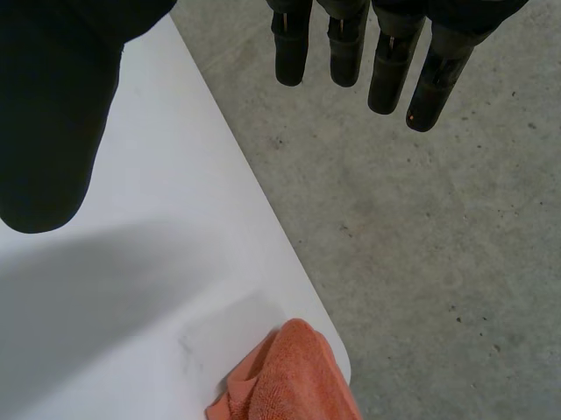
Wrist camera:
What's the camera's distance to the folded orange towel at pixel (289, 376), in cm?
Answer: 31.2
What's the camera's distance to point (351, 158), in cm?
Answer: 62.6
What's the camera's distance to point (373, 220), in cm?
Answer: 62.5
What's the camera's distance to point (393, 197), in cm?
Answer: 61.0
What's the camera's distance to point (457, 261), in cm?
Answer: 58.9
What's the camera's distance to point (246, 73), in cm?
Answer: 67.0
